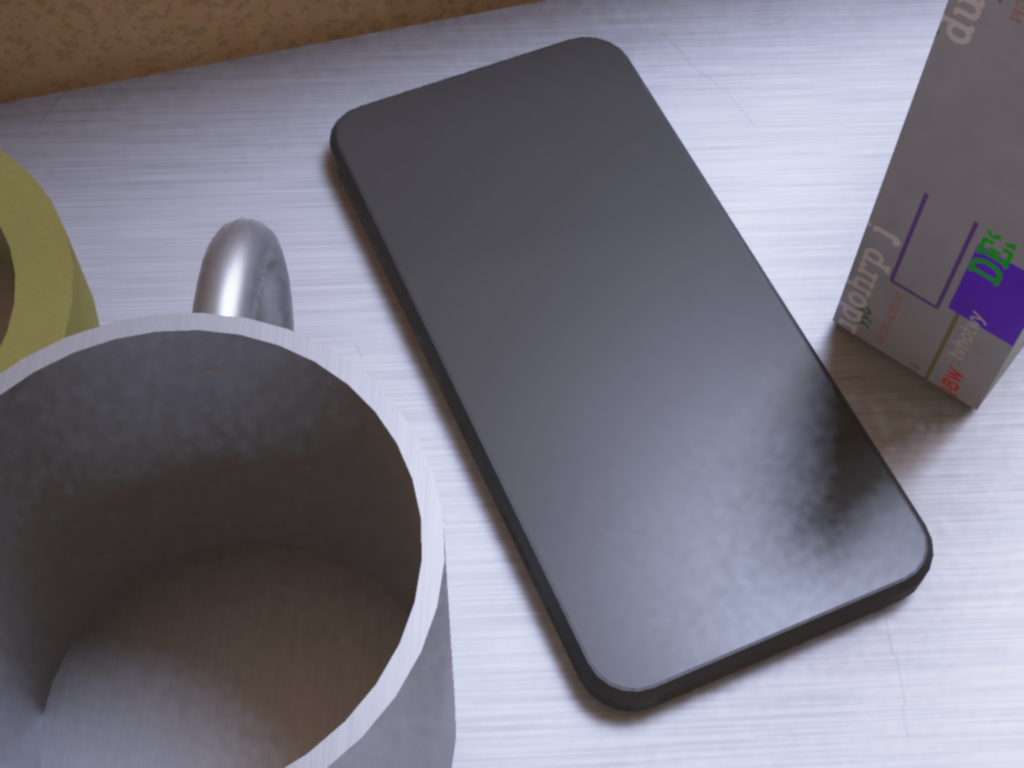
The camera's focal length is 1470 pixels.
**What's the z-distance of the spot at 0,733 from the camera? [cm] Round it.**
about 24 cm

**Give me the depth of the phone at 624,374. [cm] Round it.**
about 29 cm

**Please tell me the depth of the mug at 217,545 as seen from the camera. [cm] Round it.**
about 28 cm

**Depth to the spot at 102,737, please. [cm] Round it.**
about 26 cm

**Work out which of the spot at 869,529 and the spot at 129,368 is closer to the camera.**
the spot at 129,368

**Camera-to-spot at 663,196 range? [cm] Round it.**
about 32 cm

